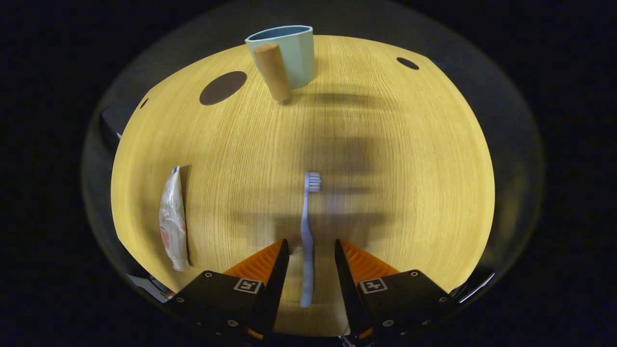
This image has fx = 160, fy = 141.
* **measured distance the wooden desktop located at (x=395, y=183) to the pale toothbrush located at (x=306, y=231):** 103 mm
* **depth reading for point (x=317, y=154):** 151 mm
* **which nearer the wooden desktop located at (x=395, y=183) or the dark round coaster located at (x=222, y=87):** the wooden desktop
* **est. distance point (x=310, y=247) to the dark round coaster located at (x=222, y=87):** 289 mm
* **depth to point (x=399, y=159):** 146 mm
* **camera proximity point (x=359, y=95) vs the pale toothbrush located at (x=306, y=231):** the pale toothbrush located at (x=306, y=231)
